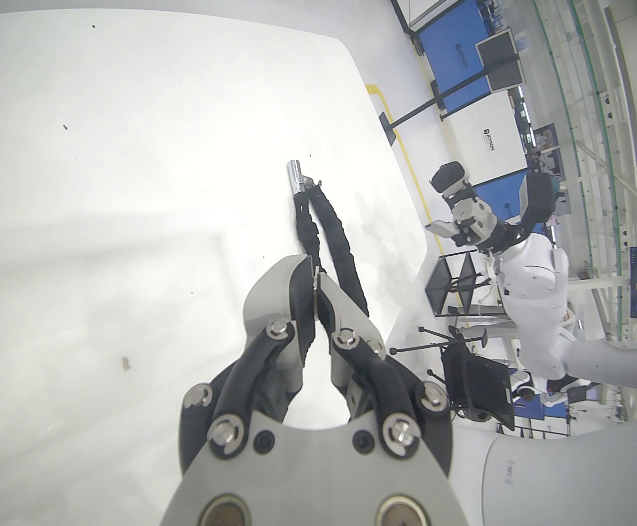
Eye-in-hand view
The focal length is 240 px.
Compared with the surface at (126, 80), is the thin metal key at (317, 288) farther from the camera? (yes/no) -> no
